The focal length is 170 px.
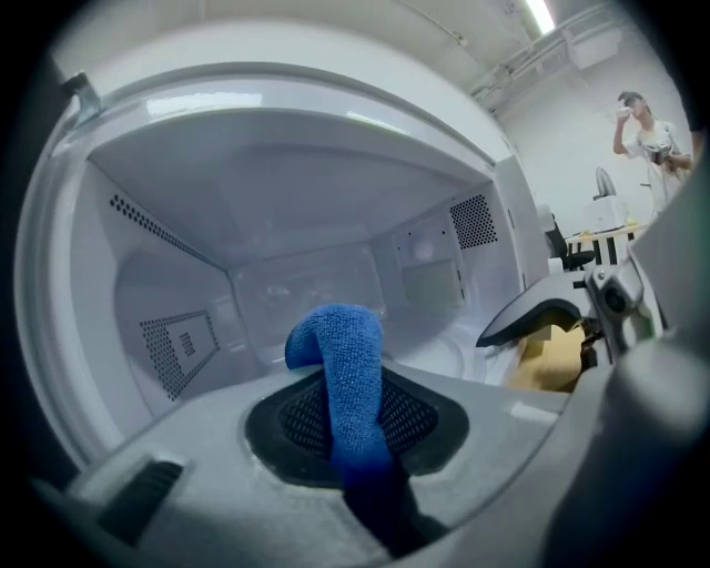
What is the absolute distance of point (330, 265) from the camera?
0.327m

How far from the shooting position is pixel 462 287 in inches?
8.04

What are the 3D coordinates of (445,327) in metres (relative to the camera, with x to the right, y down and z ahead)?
(0.135, 0.071, 0.228)

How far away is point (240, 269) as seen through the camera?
0.245 meters

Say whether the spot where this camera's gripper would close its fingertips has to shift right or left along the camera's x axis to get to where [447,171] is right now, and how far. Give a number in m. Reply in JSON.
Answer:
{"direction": "right", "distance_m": 0.068}

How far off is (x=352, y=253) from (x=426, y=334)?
0.211 metres

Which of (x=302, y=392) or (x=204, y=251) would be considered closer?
(x=302, y=392)

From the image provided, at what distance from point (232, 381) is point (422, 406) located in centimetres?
21.5

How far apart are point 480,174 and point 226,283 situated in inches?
13.71

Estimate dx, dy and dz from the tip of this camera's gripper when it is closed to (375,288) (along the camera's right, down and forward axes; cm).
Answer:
(3.8, -3.5, 25.7)

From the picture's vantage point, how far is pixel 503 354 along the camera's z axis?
13.1cm

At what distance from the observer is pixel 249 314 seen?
254 mm

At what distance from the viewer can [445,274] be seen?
8.75 inches

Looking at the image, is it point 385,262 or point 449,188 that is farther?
point 385,262

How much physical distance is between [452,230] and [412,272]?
3.90 inches

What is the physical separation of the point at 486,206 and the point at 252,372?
37.6 cm

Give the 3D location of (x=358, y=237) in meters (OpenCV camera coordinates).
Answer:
(0.008, -0.082, 0.313)

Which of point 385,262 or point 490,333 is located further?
point 385,262

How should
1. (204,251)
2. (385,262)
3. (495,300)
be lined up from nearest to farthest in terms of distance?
(204,251) → (495,300) → (385,262)

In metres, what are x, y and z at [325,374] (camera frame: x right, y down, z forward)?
(-0.014, 0.045, 0.073)

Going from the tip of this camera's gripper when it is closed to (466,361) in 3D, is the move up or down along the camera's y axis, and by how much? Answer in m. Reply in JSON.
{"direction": "down", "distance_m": 0.030}

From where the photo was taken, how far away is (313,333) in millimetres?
79

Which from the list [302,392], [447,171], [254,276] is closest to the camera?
[302,392]

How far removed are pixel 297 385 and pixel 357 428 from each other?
35mm

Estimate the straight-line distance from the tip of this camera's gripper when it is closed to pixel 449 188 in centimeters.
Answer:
18.3

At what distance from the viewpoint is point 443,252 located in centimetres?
21.7

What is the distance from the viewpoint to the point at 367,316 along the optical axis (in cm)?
8.0
